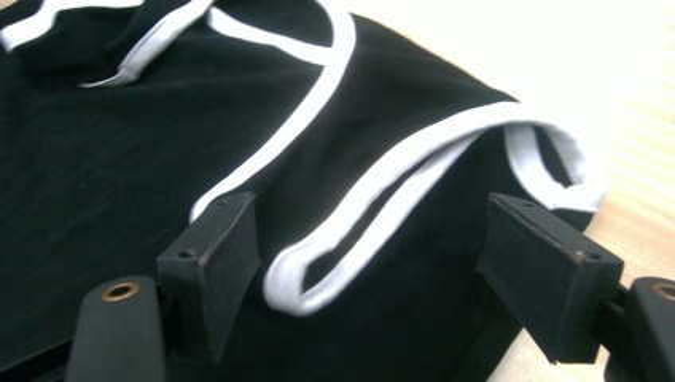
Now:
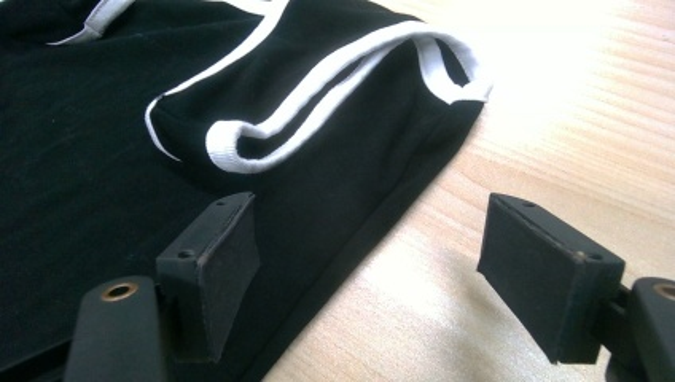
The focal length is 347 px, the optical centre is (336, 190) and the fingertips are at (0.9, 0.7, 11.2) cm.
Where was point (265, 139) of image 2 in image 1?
[332, 250]
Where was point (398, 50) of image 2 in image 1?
[486, 135]
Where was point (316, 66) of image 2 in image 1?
[389, 151]
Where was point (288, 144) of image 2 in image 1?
[353, 259]
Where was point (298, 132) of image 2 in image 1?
[366, 237]
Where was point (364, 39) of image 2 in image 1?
[449, 121]
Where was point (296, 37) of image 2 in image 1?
[364, 103]
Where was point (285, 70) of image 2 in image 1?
[351, 147]
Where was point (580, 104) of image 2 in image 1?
out of view
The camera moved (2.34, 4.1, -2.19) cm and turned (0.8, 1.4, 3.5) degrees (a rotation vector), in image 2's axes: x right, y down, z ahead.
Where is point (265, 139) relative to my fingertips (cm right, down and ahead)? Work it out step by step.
Same point in image 1: (332, 250)
Lens distortion: small
With the camera's turn undone = (332, 250) rotated by (-0.8, -1.4, -3.5) degrees = (327, 255)
Disparity in y = 255 − 139 = 116 px
Pixels from centre = 255 − 190 = 65 px
Depth = (focal length × move down − pixels from centre × move ahead) ÷ disparity = (347 × 4.1 − 65 × (-2.19)) ÷ 116 = (1422.7 − (-142.35)) ÷ 116 = 1565.05 ÷ 116 = 13.5 cm
Right of the camera = (x − centre x) × depth ÷ focal length = (265 − 336) × 13.5 ÷ 347 = -2.8 cm
Down from the camera = (y − centre y) × depth ÷ focal length = (139 − 190) × 13.5 ÷ 347 = -2.0 cm
From the fingertips = (right, down, depth) − fingertips = (-2.8, -2.0, 13.5) − (0.9, 0.7, 11.2) = (-3.7, -2.7, 2.3) cm
Between the fingers? no
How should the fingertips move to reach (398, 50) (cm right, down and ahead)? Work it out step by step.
Same point in image 1: (486, 135)
Lens distortion: small
With the camera's turn undone = (486, 135) rotated by (-0.8, -1.4, -3.5) degrees = (472, 132)
Disparity in y = 132 − 50 = 82 px
Pixels from centre = 132 − 190 = -58 px
Depth = (focal length × move down − pixels from centre × move ahead) ÷ disparity = (347 × 4.1 − (-58) × (-2.19)) ÷ 82 = (1422.7 − 127.02) ÷ 82 = 1295.68 ÷ 82 = 15.8 cm
Right of the camera = (x − centre x) × depth ÷ focal length = (398 − 336) × 15.8 ÷ 347 = 2.8 cm
Down from the camera = (y − centre y) × depth ÷ focal length = (50 − 190) × 15.8 ÷ 347 = -6.4 cm
From the fingertips = (right, down, depth) − fingertips = (2.8, -6.4, 15.8) − (0.9, 0.7, 11.2) = (1.9, -7.1, 4.6) cm
Between the fingers? no
